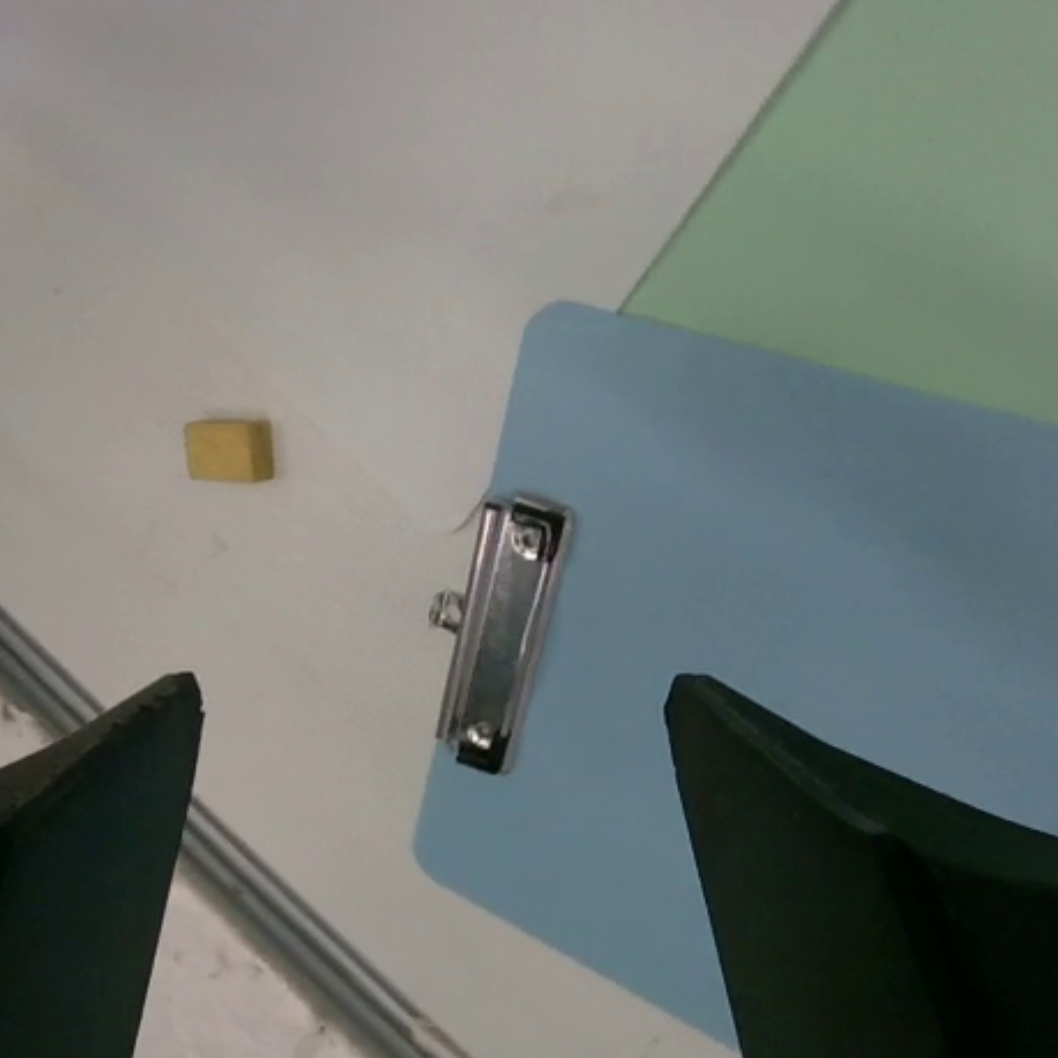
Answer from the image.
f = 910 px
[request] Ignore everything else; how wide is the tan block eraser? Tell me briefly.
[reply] The span of the tan block eraser from edge to edge is 2.2 centimeters.
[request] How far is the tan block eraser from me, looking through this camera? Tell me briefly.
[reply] The tan block eraser sits 33.2 centimeters from the camera.
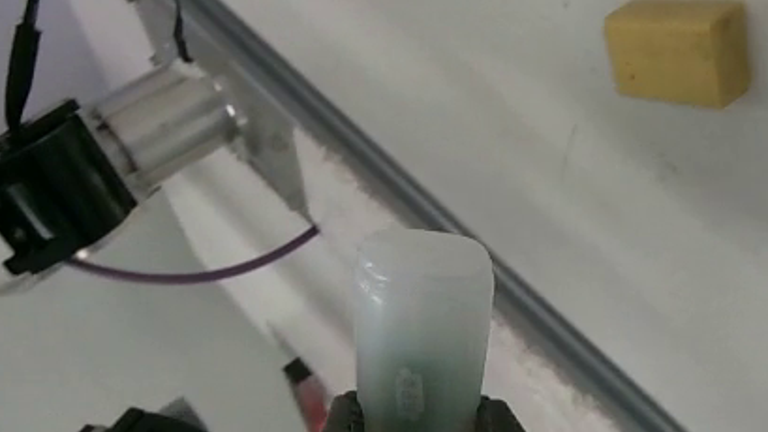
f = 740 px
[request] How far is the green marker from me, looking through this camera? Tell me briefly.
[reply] The green marker sits 11.9 centimeters from the camera.
